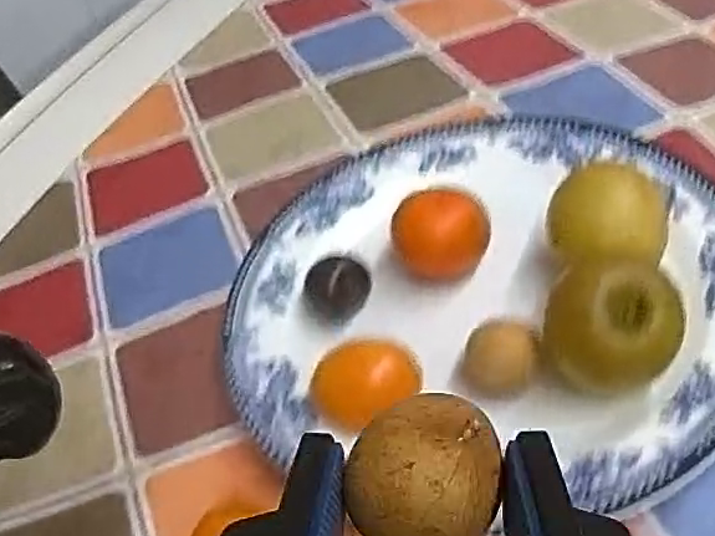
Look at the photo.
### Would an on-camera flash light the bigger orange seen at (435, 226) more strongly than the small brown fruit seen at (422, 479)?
no

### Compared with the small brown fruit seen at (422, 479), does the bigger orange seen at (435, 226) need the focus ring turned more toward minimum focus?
no

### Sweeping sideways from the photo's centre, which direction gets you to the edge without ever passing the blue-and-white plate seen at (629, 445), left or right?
left

